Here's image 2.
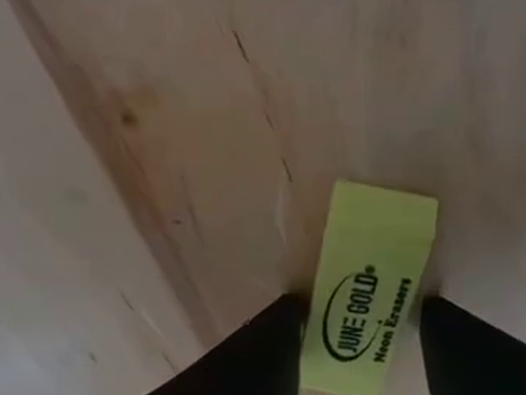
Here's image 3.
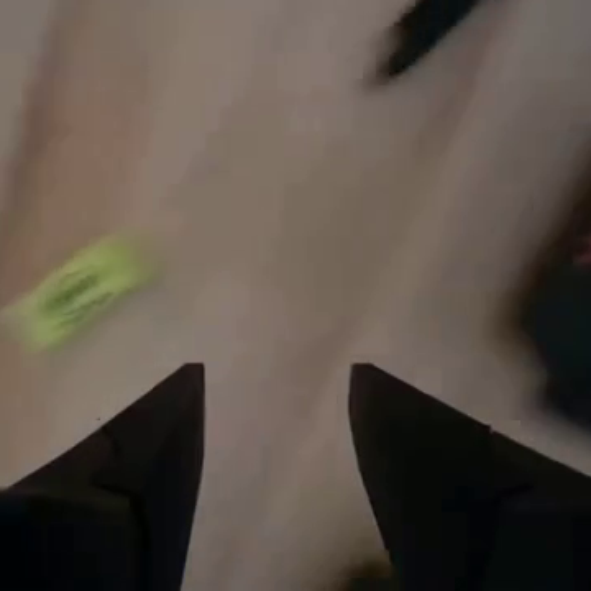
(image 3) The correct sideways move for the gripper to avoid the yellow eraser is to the right.
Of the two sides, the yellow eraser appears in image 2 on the right.
